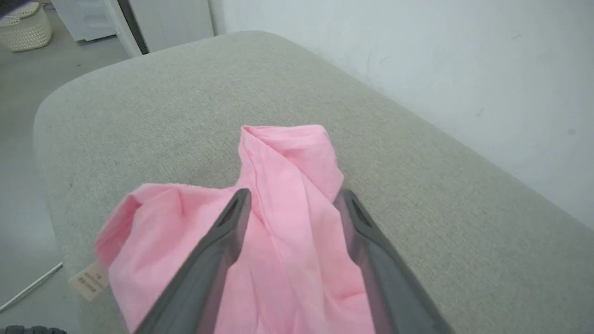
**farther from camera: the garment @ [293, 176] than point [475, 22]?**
No

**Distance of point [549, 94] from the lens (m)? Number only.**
0.326

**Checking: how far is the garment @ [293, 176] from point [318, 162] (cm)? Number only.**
3.0

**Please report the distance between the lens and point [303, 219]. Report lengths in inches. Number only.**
6.8

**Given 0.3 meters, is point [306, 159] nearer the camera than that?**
Yes

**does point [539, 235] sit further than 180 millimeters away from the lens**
Yes

